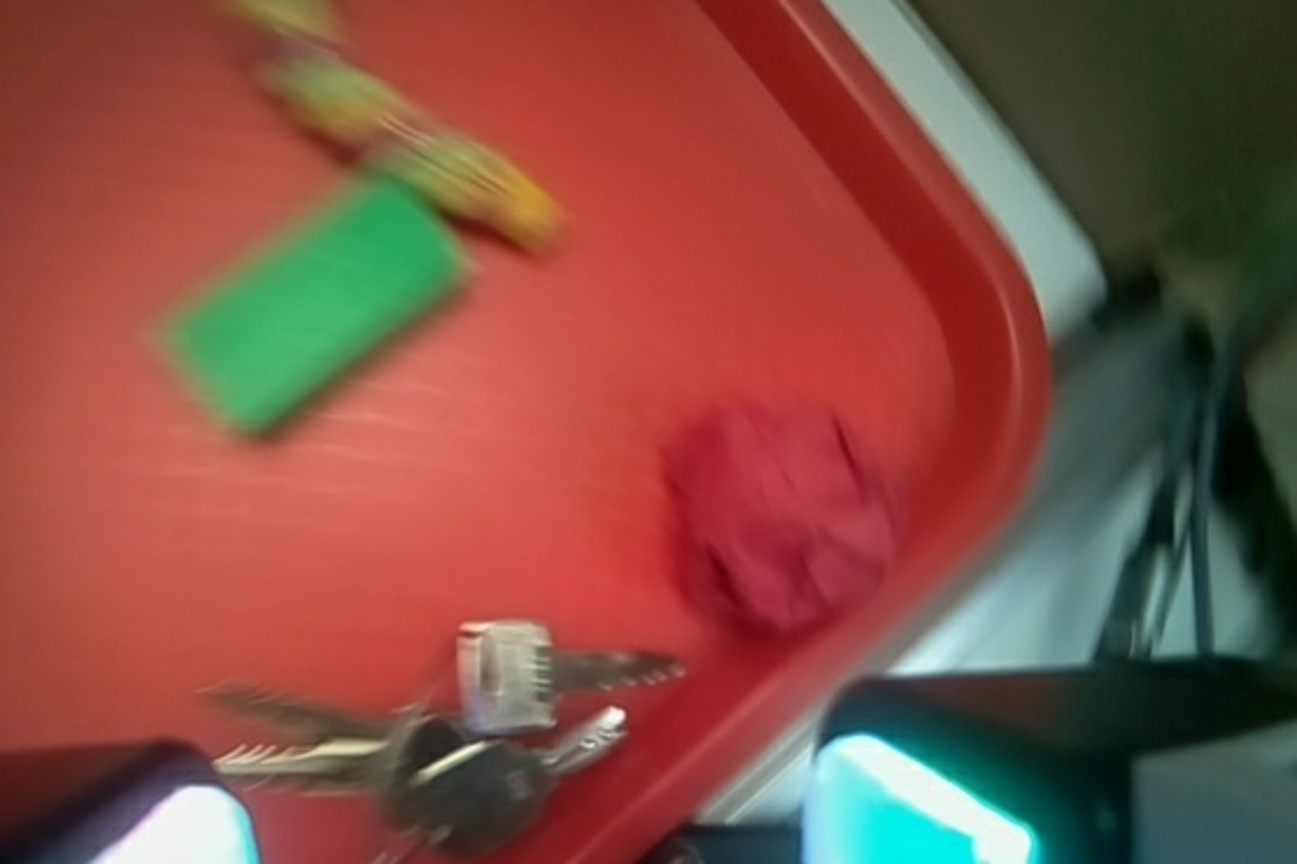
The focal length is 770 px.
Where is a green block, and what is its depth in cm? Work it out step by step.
Location: (373, 259)
Edges: (196, 392), (432, 215)
Size in the image = sqrt((432 - 196)^2 + (392 - 215)^2) = 295 px
Real size: about 6.7 cm
Depth = focal length * real size / size in the image = 770 * 6.7 / 295 = 17.5 cm
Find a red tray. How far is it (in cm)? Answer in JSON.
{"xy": [61, 555], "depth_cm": 16.9}
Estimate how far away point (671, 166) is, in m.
0.20
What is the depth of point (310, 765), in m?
0.17
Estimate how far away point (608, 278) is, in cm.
19.0
